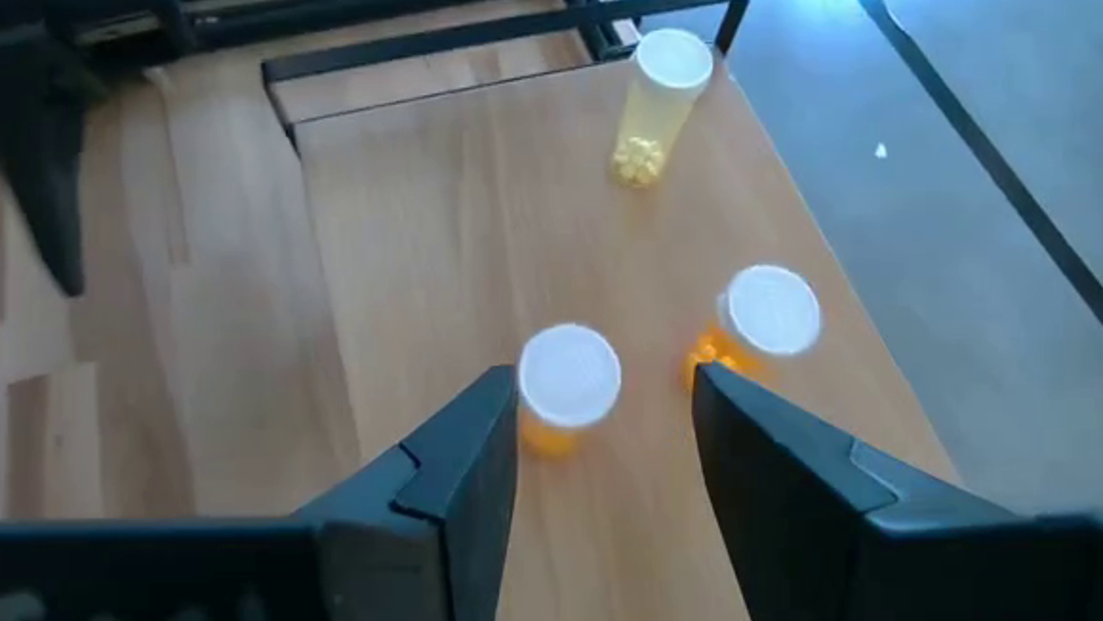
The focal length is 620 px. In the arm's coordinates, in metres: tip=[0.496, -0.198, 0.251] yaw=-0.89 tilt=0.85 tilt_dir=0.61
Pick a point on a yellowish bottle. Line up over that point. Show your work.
Yellowish bottle: pixel (762, 330)
Where the gripper would land: (562, 489)
Offset right in the image ≈ 0.048 m
Offset up in the image ≈ 0.032 m
Image right, in the arm's axes = (cos(yaw), sin(yaw)) = (cos(-0.89), sin(-0.89)) = (0.629, -0.777)
Image up, in the arm's axes = (-sin(yaw), cos(yaw)) = (0.777, 0.629)
Move = offset right · image right + offset up · image up = 0.048 · (0.629, -0.777) + 0.032 · (0.777, 0.629) = (0.055, -0.017) m
New position = tip + move = (0.496, -0.198) + (0.055, -0.017) = (0.551, -0.215) m
Length of the move = √(0.055² + (-0.017)²) = 0.058 m
Already lined up (within 0.02 m)? 0.058 ≥ 0.02, so no
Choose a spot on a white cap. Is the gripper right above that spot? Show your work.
White cap: pixel (568, 359)
Where the gripper would land: (562, 489)
Offset right in the image ≈ -0.004 m
Offset up in the image ≈ 0.022 m
Image right, in the arm's axes = (cos(yaw), sin(yaw)) = (cos(-0.89), sin(-0.89)) = (0.629, -0.777)
Image up, in the arm's axes = (-sin(yaw), cos(yaw)) = (0.777, 0.629)
Move = offset right · image right + offset up · image up = -0.004 · (0.629, -0.777) + 0.022 · (0.777, 0.629) = (0.015, 0.017) m
New position = tip + move = (0.496, -0.198) + (0.015, 0.017) = (0.511, -0.181) m
Length of the move = √(0.015² + 0.017²) = 0.023 m
Lined up (within 0.02 m)? 0.023 ≥ 0.02, so no
